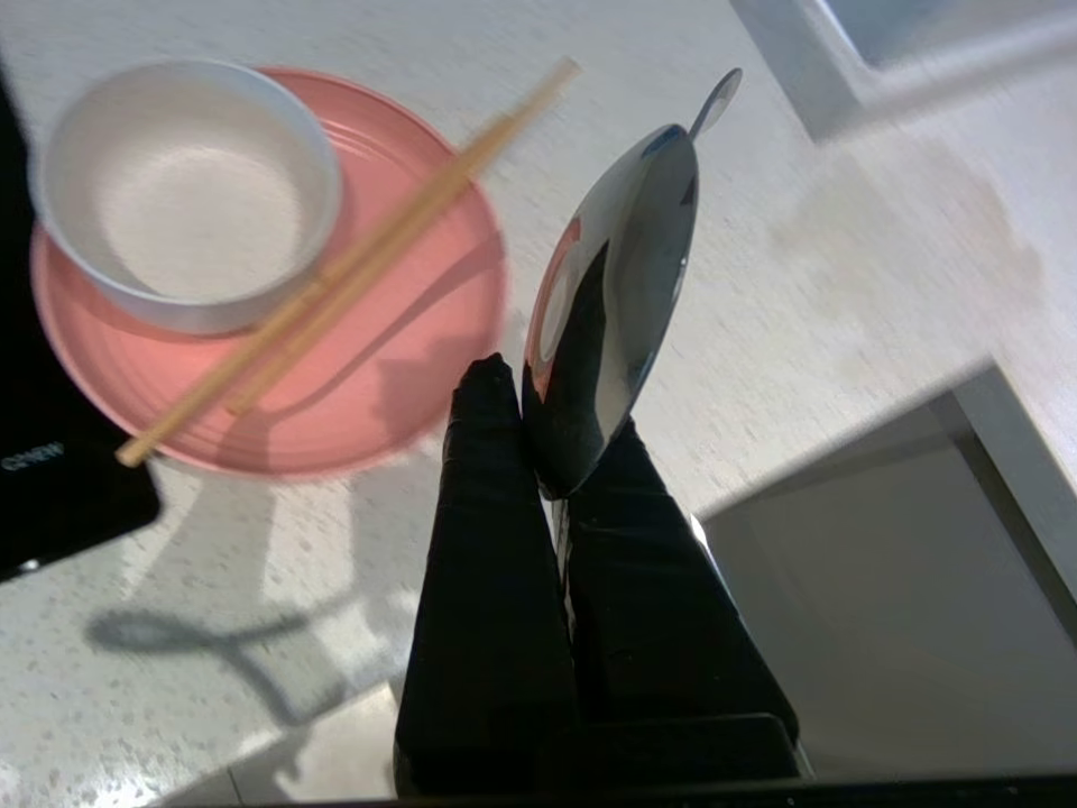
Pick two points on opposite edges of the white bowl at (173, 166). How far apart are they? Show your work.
Physical span ≈ 12.1 cm
Opposite edges: (97, 84), (292, 294)
Apparent span = √((292 - 97)² + (294 - 84)²) = 287 px
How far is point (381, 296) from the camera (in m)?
0.367
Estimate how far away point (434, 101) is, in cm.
41.5
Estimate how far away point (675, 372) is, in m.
0.400
